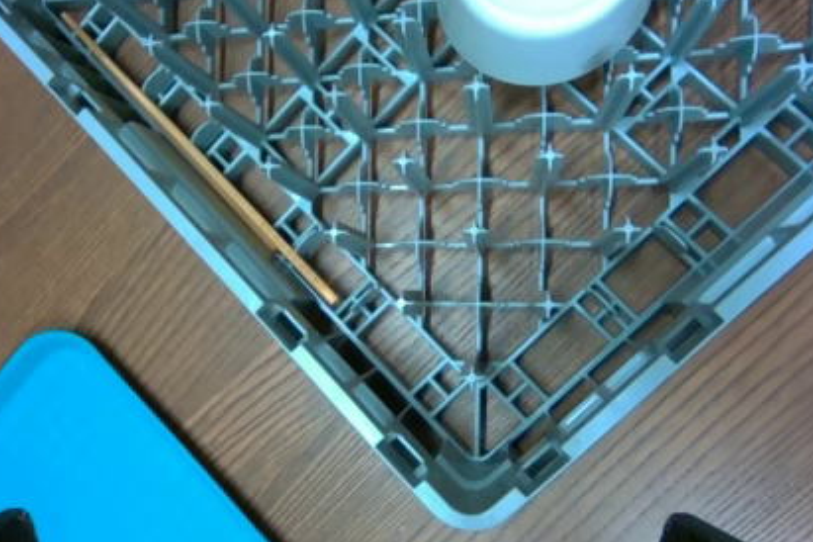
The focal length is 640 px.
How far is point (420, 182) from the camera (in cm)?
40.4
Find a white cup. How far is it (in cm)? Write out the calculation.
Pixel: (542, 6)
Edge pixels: (442, 22), (641, 22)
Size in pixels = 641 − 442 = 199 px
Physical size ≈ 10.4 cm
Distance from the camera = focal length × physical size ÷ size in pixels = 640 × 10.4 ÷ 199 = 33.4 cm
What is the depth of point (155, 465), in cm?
47.4
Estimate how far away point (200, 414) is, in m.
0.47
